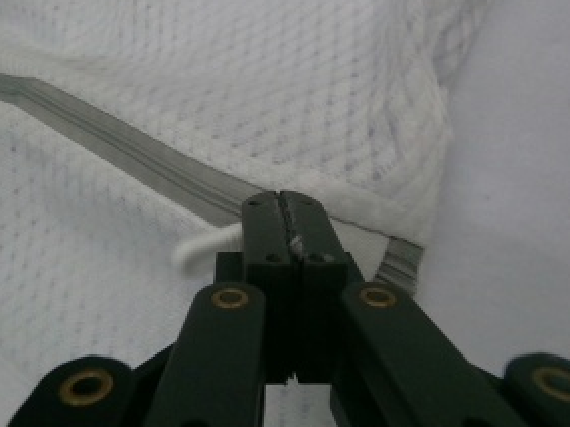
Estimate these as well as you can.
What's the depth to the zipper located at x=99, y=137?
approx. 14 centimeters
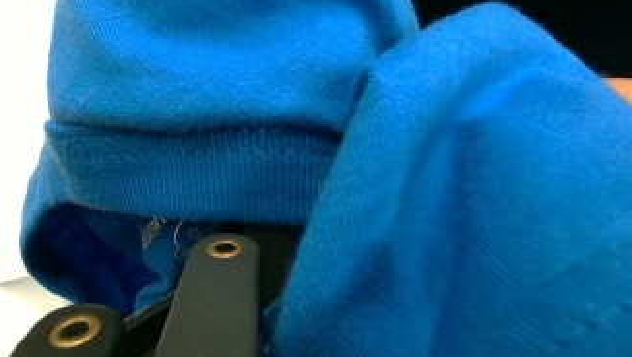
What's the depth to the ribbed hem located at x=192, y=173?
approx. 9 centimeters
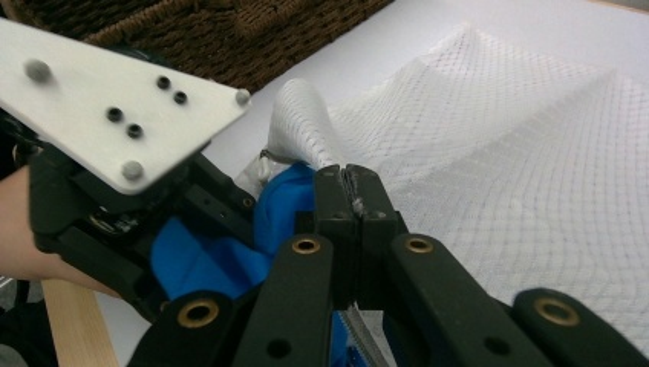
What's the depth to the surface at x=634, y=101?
approx. 24 centimeters
